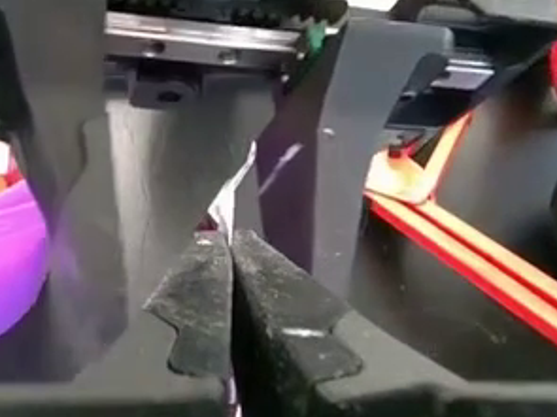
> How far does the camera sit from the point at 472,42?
Close to 0.179 m.
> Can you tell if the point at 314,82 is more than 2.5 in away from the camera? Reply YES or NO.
YES
